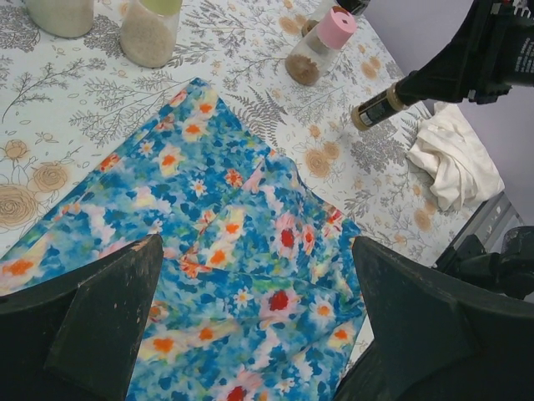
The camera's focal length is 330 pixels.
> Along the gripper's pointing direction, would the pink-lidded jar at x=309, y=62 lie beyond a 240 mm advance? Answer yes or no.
Yes
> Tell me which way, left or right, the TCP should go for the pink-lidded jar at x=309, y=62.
Right
